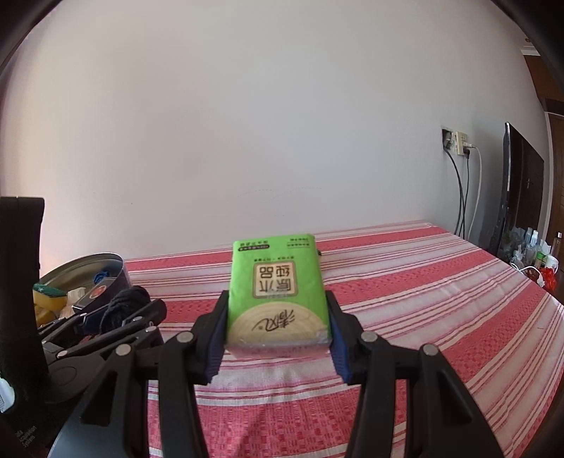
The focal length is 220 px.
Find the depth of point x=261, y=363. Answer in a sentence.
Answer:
In this image, the depth of point x=261, y=363 is roughly 19.2 cm.
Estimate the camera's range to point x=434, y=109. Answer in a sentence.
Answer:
From where the picture was taken, point x=434, y=109 is about 44.4 cm away.
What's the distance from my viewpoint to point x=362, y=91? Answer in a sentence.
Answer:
In camera coordinates, point x=362, y=91 has a depth of 40.7 cm.
